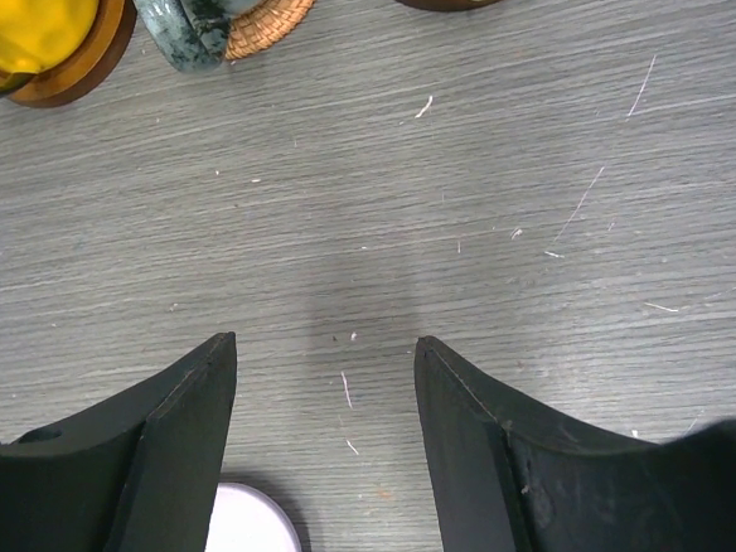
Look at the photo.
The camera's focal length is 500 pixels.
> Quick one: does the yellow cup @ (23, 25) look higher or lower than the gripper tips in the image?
higher
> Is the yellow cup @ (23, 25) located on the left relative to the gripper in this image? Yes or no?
yes
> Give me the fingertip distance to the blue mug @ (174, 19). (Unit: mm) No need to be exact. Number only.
127
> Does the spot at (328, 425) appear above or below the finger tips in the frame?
below
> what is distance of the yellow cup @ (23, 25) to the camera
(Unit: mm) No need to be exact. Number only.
230
